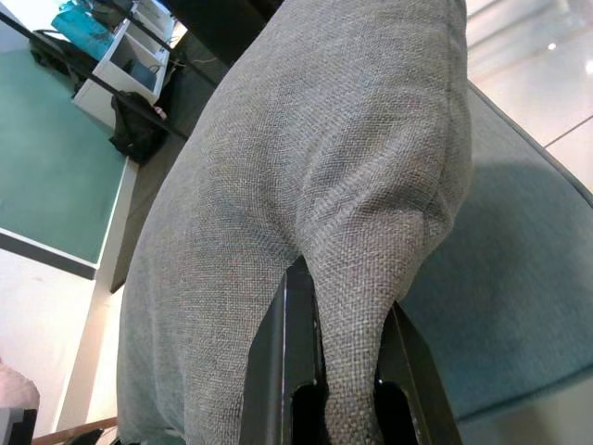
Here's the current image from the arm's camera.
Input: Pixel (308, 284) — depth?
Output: ~83 mm.
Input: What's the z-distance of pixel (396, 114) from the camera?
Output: ~105 mm.
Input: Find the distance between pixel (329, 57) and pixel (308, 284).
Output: ~88 mm.
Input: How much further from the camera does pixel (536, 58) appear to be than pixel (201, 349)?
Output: ~659 mm.
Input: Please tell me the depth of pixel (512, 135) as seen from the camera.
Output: ~310 mm.
